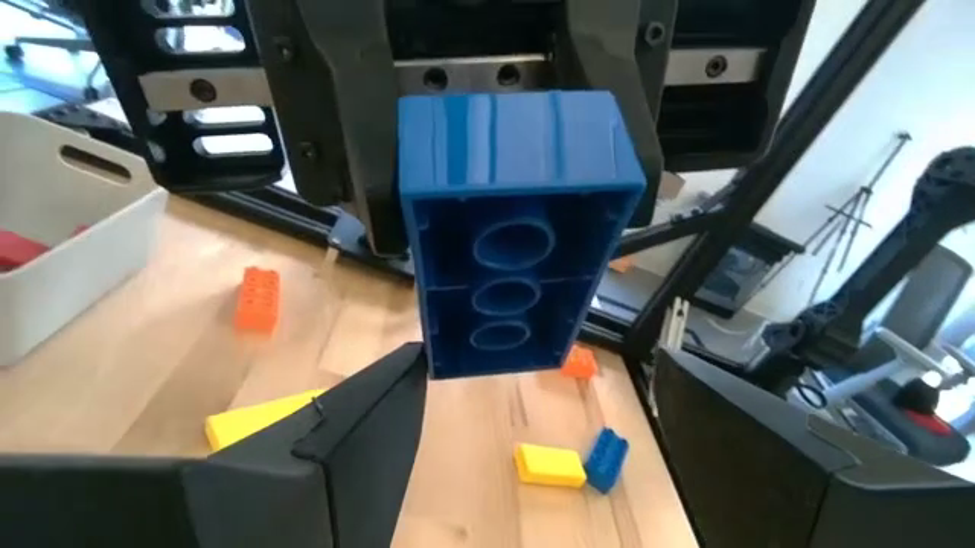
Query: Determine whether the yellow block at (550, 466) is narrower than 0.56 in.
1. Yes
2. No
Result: 2
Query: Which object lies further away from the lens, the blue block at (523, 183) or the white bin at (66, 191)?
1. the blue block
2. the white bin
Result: 2
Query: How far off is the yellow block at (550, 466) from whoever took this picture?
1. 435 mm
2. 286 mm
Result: 1
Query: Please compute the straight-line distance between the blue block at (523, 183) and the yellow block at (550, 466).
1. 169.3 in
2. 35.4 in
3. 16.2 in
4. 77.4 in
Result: 3
